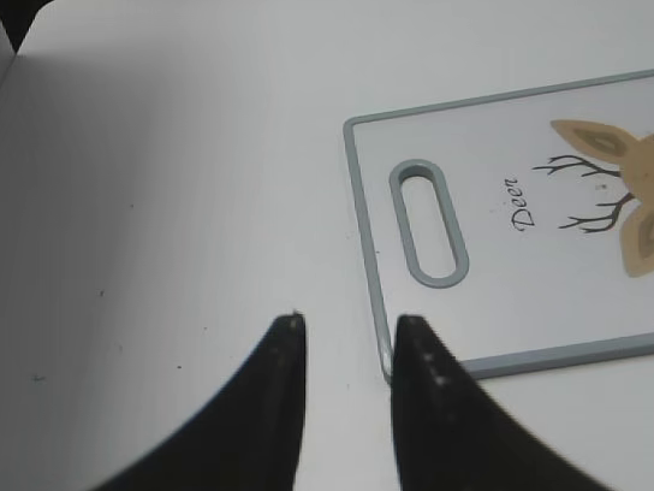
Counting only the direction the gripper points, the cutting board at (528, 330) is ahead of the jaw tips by 20.5 centimetres.
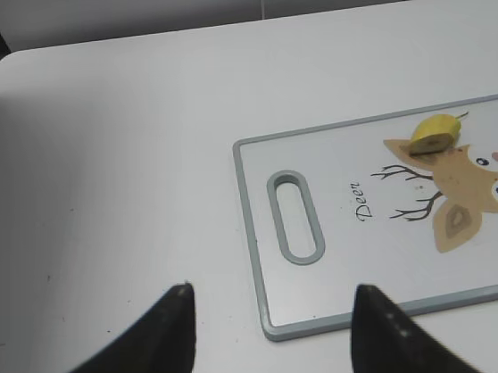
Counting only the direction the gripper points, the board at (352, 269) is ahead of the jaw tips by 23.0 centimetres.
